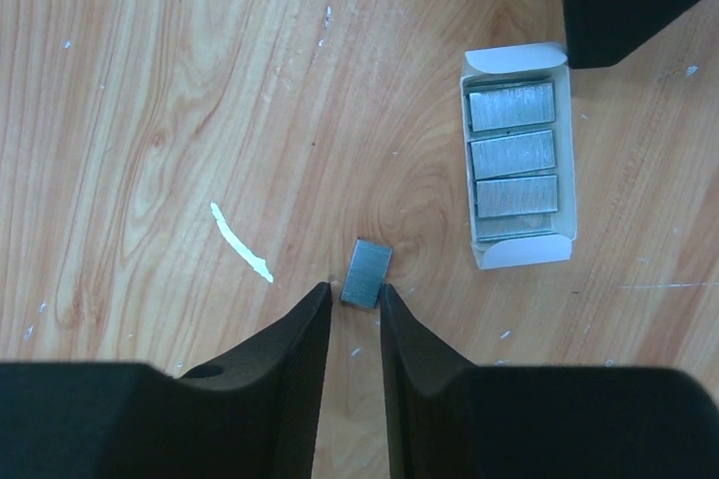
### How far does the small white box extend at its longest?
0.066m

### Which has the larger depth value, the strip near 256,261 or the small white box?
The strip

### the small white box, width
0.033m

